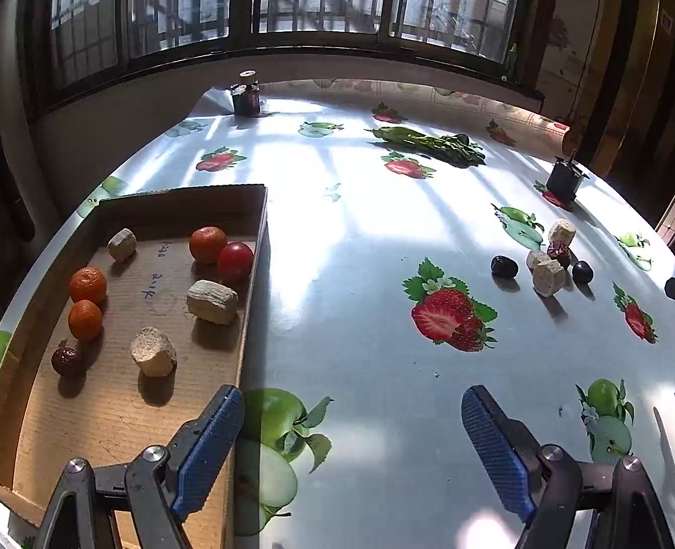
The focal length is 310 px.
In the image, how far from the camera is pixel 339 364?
0.635ft

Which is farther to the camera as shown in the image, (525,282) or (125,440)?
(525,282)

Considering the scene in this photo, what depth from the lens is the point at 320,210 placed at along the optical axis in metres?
0.316

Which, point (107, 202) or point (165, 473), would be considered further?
point (107, 202)

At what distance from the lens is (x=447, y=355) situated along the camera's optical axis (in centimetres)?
20.1

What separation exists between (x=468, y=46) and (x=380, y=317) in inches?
58.19

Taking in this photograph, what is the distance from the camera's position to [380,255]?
27.0cm

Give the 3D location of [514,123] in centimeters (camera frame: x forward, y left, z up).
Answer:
(59.3, -41.6, 37.4)

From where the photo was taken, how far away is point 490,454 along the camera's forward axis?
76 mm

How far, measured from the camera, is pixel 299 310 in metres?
0.223

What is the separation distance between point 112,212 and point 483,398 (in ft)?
1.201

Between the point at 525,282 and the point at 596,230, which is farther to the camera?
the point at 596,230

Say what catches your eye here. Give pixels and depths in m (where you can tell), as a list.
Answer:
- tomato (235, 261): 0.222 m
- small dark jar (246, 96): 0.547 m
- cardboard tray (252, 286)
- red date (67, 361)

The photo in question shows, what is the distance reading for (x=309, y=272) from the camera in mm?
251

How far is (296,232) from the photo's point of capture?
0.289 metres

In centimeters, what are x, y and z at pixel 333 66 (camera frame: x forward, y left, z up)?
(105.8, 2.8, 84.9)

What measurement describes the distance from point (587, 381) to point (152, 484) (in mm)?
288

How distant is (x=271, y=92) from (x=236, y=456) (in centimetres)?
71.1
